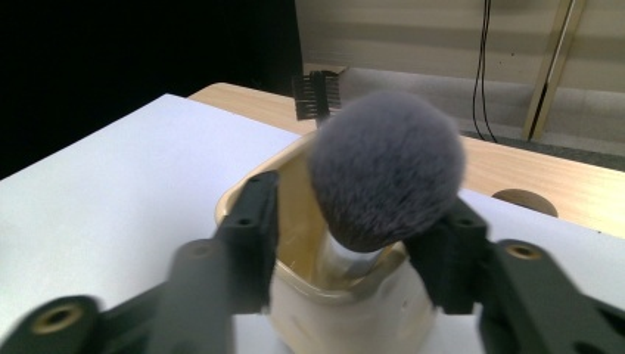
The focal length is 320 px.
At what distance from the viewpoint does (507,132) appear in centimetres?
139.1

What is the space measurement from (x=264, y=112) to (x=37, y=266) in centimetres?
31.8

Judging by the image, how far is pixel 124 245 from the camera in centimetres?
28.5

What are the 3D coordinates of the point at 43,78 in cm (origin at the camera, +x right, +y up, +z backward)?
(-64.4, 23.4, -76.2)

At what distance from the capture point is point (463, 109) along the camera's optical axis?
4.905 feet

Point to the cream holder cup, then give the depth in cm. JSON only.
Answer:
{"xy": [347, 310], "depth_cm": 9.9}

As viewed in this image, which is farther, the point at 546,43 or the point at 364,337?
the point at 546,43

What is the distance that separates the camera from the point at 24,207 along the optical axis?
1.190 ft

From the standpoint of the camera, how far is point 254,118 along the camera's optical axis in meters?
0.476

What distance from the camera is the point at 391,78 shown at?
5.470 feet

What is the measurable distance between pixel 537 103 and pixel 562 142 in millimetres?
206

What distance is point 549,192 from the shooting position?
0.274 metres

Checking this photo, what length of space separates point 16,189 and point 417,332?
0.487 m

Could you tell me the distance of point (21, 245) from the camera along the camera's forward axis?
1.018 ft

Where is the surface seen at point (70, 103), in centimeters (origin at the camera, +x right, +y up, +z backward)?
(-62.1, 18.6, -81.5)

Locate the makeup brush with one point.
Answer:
(383, 167)

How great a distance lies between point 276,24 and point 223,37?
225mm

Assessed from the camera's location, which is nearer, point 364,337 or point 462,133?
point 364,337

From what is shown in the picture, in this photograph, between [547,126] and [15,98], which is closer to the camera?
[15,98]
